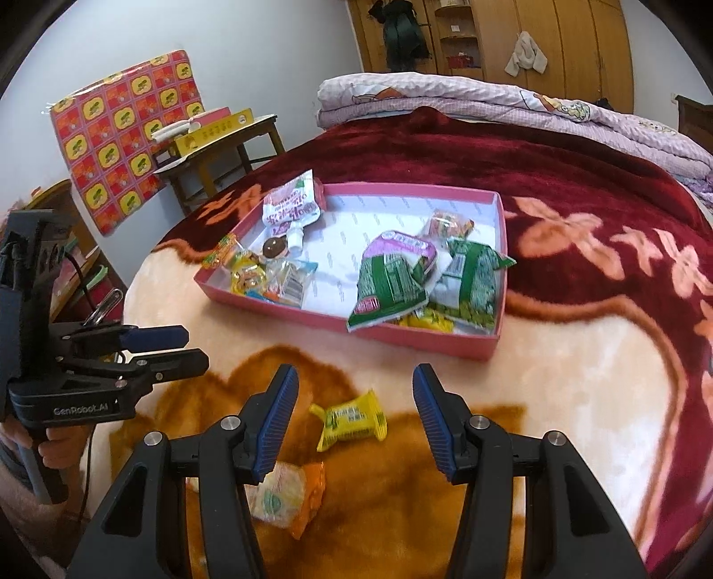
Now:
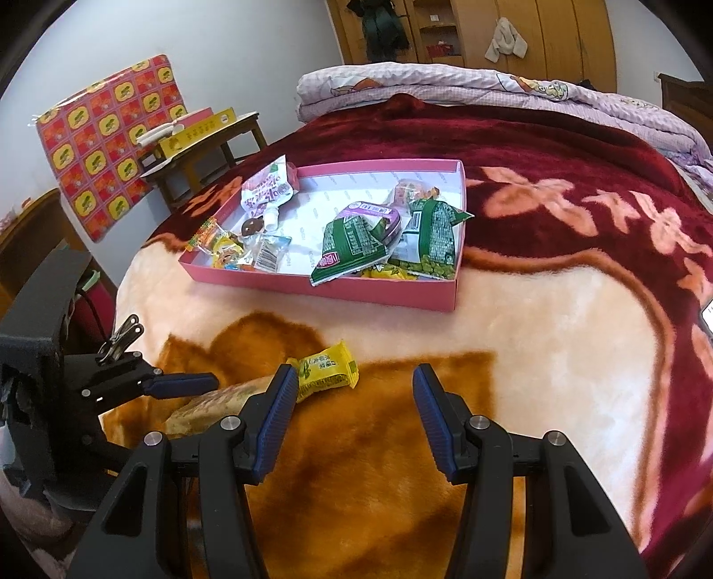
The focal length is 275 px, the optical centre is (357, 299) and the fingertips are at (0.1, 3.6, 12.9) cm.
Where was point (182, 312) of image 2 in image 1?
[196, 334]
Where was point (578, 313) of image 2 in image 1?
[604, 364]
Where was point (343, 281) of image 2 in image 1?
[382, 329]
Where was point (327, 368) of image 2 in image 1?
[356, 421]
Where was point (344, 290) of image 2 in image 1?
[379, 334]
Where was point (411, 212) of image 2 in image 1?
[451, 252]
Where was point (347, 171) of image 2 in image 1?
[378, 193]
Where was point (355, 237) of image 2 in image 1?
[397, 281]
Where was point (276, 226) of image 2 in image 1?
[300, 249]
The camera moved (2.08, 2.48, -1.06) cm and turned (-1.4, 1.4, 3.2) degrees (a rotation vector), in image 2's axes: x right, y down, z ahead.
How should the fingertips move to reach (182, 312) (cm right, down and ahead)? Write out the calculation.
In image 1: (196, 334)
Lens distortion: too large to triangulate
Estimated depth ≈ 25.3 cm
Right of the camera ≈ -19.0 cm
Down from the camera ≈ 1.4 cm
From the fingertips = (right, down, depth) - fingertips = (-19.0, 1.4, 25.3) - (0.1, 3.6, 12.9) = (-19.1, -2.2, 12.4) cm
Between the fingers? no
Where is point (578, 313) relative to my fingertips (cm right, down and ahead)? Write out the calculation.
In image 1: (604, 364)
Lens distortion: too large to triangulate
Estimated depth ≈ 15.2 cm
Right of the camera ≈ 16.1 cm
Down from the camera ≈ 1.0 cm
From the fingertips = (right, down, depth) - fingertips = (16.1, 1.0, 15.2) - (0.1, 3.6, 12.9) = (16.0, -2.6, 2.3) cm
Between the fingers? no
